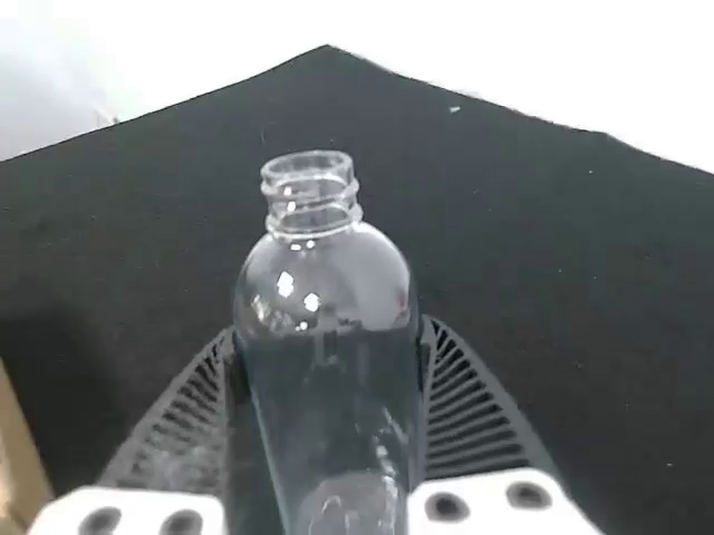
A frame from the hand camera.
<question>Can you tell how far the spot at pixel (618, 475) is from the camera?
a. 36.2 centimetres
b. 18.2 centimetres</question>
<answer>b</answer>
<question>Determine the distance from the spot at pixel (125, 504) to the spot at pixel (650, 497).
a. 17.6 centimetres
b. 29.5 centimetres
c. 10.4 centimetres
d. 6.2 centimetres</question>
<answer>a</answer>
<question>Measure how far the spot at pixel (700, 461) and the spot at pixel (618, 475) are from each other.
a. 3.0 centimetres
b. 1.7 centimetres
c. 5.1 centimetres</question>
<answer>a</answer>
